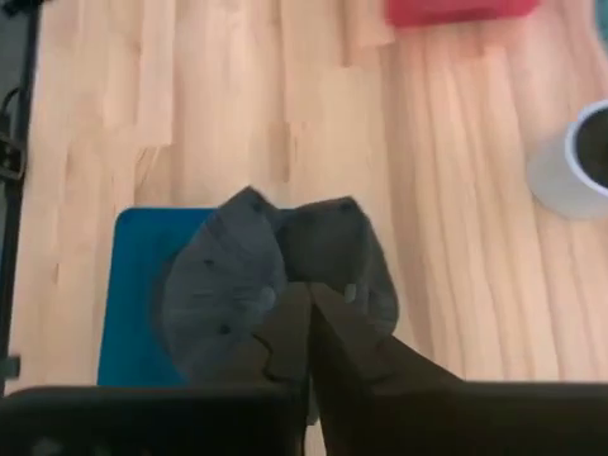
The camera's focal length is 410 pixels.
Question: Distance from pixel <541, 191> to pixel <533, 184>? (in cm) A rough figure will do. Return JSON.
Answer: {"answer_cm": 1}

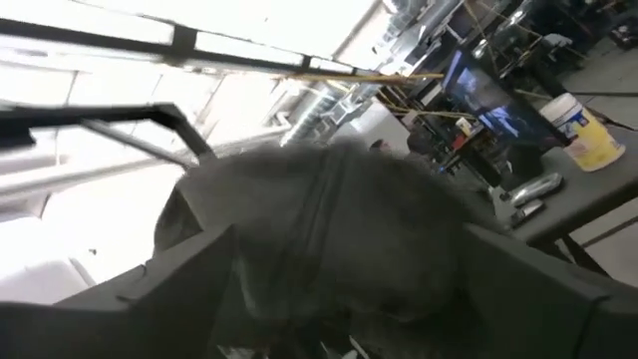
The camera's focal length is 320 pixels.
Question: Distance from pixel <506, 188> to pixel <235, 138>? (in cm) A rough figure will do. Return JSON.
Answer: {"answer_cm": 320}

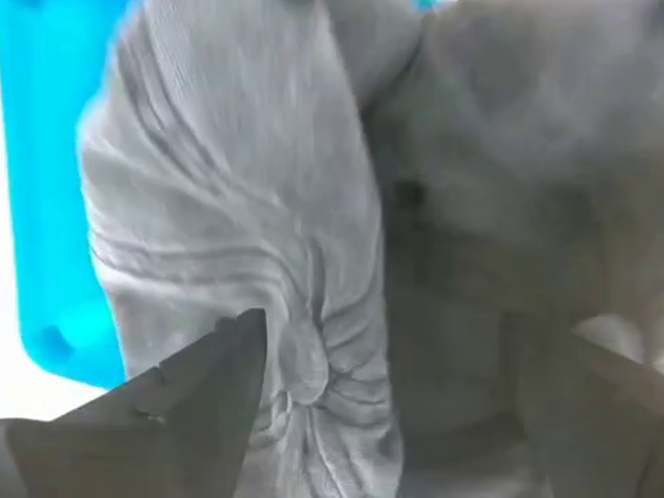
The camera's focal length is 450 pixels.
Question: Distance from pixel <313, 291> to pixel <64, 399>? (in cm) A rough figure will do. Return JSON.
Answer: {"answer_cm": 31}

